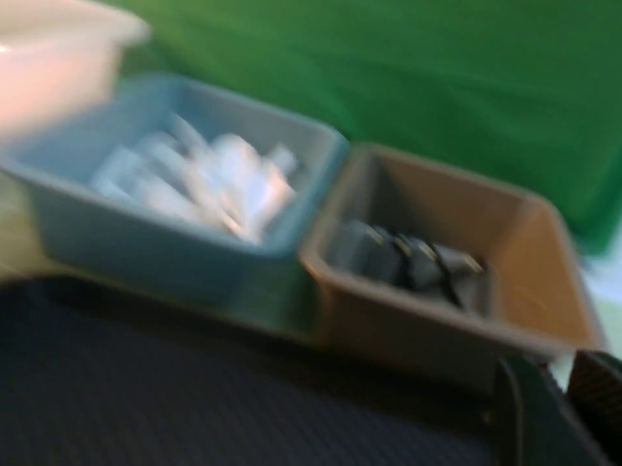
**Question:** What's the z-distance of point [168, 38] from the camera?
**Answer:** 64.4cm

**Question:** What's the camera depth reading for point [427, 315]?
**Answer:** 37.8cm

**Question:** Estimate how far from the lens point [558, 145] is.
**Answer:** 60.6cm

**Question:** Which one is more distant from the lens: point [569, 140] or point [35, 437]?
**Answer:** Point [569, 140]

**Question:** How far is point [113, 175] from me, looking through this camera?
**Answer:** 51.1cm

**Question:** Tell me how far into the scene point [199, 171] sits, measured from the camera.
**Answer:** 53.3cm

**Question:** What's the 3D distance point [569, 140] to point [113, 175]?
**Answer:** 44.6cm

